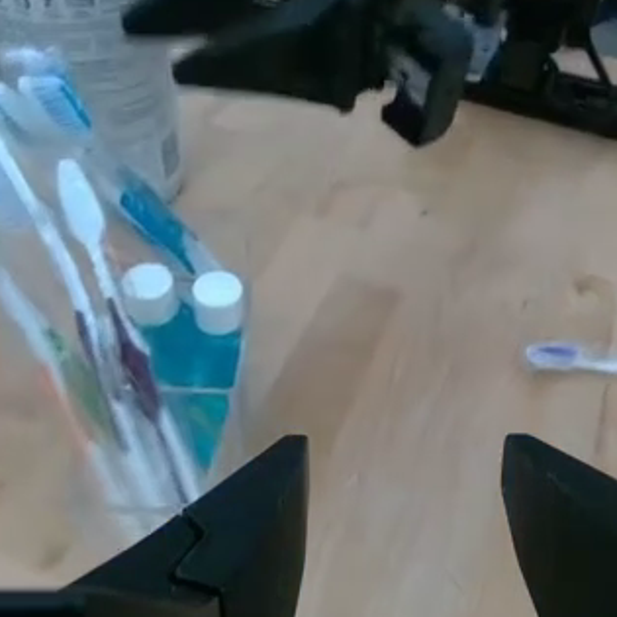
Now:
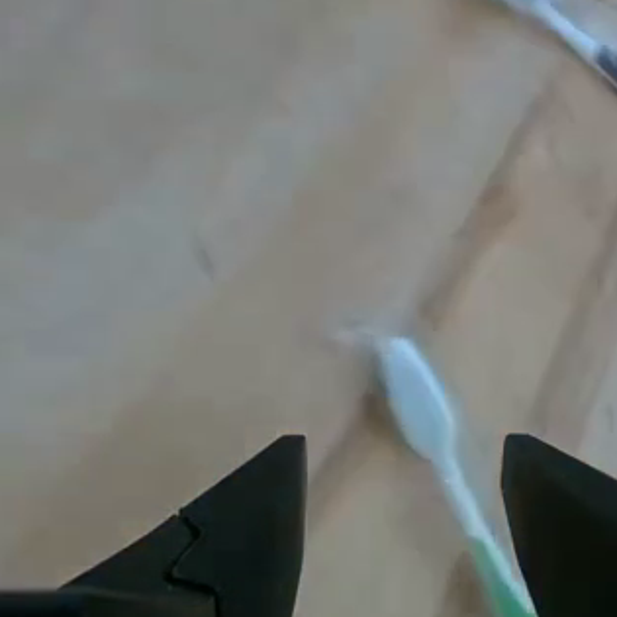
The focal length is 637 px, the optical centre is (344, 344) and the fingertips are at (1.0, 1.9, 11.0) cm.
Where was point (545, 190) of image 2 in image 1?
out of view
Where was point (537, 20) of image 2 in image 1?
[579, 369]
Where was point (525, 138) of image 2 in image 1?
[603, 439]
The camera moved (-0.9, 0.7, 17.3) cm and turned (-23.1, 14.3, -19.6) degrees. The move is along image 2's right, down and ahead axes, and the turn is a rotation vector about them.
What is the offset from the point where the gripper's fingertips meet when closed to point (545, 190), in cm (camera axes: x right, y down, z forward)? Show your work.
Same point in image 1: out of view, so can't triangulate
Depth by eye ~ 22.3 cm
Right of the camera = (x - centre x) * depth / focal length = (545 - 344) * 22.3 / 637 = 7.0 cm
Down from the camera = (y - centre y) * depth / focal length = (190 - 344) * 22.3 / 637 = -5.4 cm
Offset = (right, down, depth) - fingertips = (7.0, -5.4, 22.3) - (1.0, 1.9, 11.0) = (6.0, -7.3, 11.3) cm
Is that point where the fingertips would close? no
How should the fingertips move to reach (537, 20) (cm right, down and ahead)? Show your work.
Same point in image 1: (579, 369)
Lens distortion: small
With the camera's turn undone = (579, 369) rotated by (23.1, -14.3, 19.6) degrees = (440, 164)
Parallax in y = 164 - 20 = 144 px
Pixels from centre = 164 - 344 = -180 px
Depth = (focal length * move down - pixels from centre * move ahead) / parallax = (637 * 0.7 - (-180) * 17.3) / 144 = (445.9 - (-3114)) / 144 = 3559.9 / 144 = 24.7 cm
Right of the camera ~ 7.6 cm
Down from the camera ~ -12.7 cm
Offset = (right, down, depth) - fingertips = (7.6, -12.7, 24.7) - (1.0, 1.9, 11.0) = (6.6, -14.6, 13.7) cm
Is that point where the fingertips would close? no
